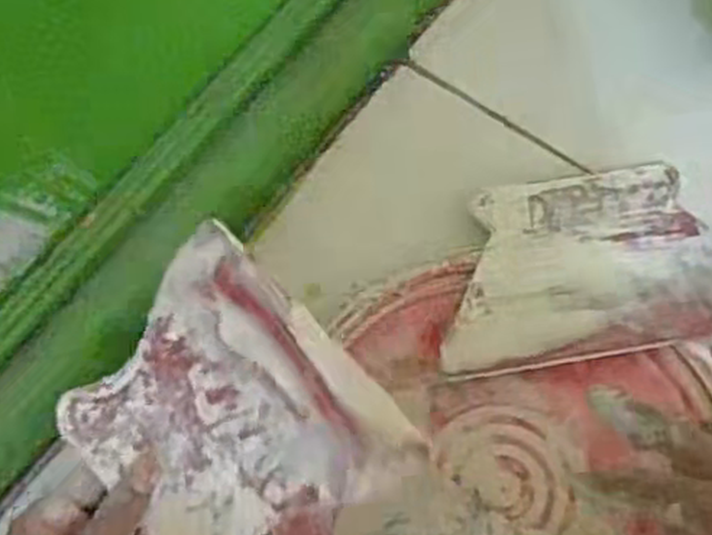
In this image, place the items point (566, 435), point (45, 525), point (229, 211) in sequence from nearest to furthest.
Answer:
point (45, 525), point (566, 435), point (229, 211)

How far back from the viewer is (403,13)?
0.641 meters

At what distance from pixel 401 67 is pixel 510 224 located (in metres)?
0.156

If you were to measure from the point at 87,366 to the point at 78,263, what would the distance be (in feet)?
0.255

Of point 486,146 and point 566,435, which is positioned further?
point 486,146

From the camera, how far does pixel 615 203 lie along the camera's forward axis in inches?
22.51

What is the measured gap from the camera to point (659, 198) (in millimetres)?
572

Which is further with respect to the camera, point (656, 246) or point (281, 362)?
point (656, 246)

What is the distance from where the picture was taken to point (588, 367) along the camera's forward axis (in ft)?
1.794

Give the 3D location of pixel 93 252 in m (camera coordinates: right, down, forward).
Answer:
(-0.163, -0.010, 0.546)

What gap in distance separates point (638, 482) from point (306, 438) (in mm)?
163

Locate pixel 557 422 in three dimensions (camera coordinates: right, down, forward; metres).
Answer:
(0.124, 0.094, 0.539)

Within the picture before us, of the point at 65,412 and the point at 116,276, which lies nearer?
the point at 65,412

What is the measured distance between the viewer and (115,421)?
1.525 ft

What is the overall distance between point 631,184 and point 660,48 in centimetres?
13.8

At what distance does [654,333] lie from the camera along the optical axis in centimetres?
52.4

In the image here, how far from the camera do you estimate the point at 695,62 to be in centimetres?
63.0

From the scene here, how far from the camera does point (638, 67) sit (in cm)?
64.8

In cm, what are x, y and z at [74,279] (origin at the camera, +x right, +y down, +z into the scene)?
(-17.4, 0.7, 54.5)

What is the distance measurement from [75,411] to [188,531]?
87 mm

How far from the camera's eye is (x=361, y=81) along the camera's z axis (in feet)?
2.075

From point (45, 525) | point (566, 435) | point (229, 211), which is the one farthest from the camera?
point (229, 211)

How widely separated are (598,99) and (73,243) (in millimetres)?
392
